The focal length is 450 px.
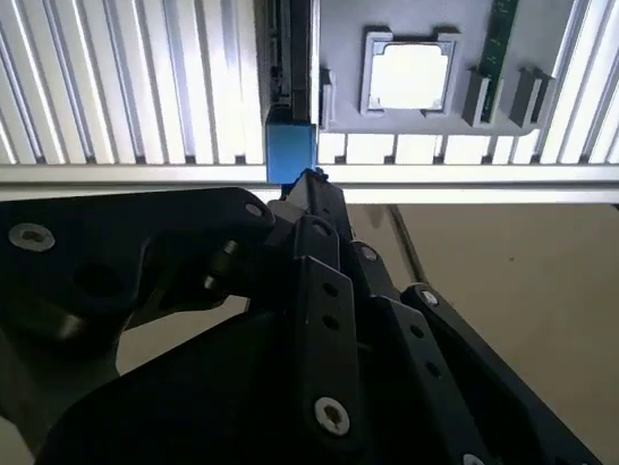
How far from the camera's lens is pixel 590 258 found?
4.424 ft

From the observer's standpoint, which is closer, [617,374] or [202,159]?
[202,159]

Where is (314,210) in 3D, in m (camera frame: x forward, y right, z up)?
(0.139, 0.002, 0.007)

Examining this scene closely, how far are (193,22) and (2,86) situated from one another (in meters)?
0.156

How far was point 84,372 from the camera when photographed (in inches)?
2.73

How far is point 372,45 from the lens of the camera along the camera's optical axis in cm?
29.8

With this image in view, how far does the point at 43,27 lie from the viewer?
0.301 metres

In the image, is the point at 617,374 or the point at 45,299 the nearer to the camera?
the point at 45,299

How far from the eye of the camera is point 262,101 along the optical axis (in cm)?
33.2

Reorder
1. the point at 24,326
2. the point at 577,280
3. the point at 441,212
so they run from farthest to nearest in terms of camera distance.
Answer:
the point at 577,280 → the point at 441,212 → the point at 24,326

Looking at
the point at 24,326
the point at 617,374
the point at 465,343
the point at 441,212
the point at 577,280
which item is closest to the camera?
the point at 24,326

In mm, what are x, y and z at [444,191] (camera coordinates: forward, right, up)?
(377, 113, 35)

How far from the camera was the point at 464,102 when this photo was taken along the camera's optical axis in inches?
12.75

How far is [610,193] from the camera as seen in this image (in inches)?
14.93

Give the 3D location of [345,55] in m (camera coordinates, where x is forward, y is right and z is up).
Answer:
(0.306, 0.025, 0.122)

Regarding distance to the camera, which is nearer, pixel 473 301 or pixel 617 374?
pixel 473 301

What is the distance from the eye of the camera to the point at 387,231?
1.351m

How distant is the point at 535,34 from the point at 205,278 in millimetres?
301

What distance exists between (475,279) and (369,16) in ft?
4.107

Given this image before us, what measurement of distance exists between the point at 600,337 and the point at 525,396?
5.655 ft

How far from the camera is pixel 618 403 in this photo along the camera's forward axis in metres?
1.715

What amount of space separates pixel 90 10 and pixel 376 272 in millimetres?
291

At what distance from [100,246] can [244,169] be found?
292 millimetres
